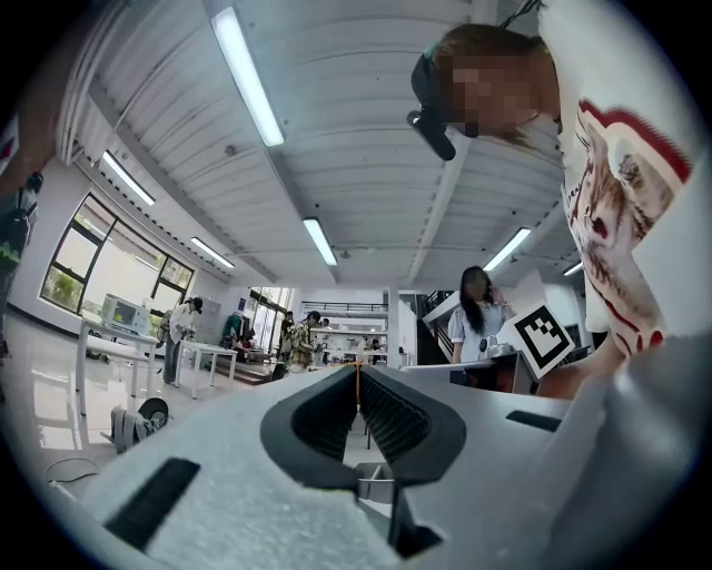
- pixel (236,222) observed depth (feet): 8.4
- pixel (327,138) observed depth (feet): 4.6
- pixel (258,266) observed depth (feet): 13.2
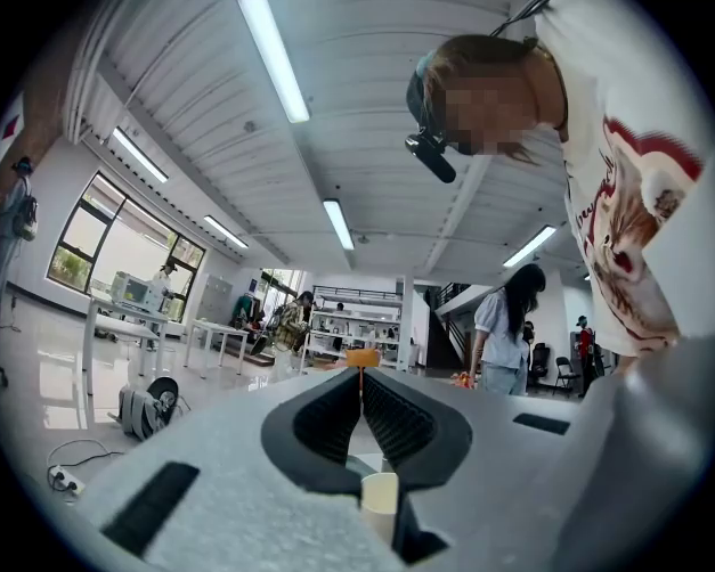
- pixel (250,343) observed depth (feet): 15.4
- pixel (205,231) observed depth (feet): 11.7
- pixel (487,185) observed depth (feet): 5.5
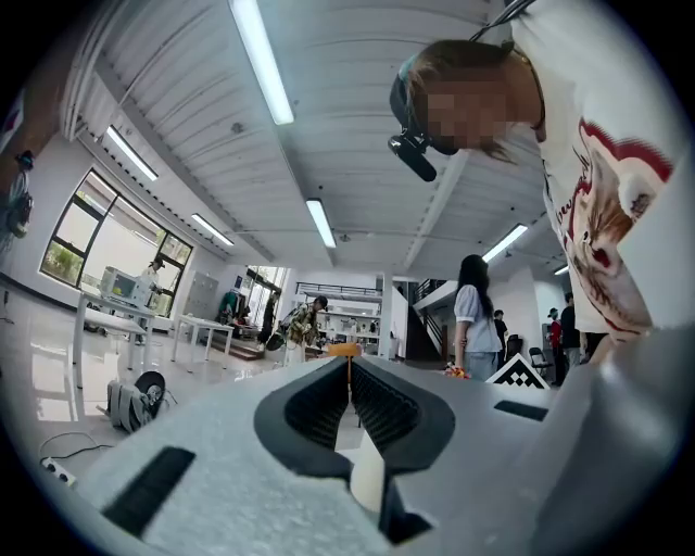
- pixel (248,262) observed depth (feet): 15.0
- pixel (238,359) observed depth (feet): 10.1
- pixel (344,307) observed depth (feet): 12.8
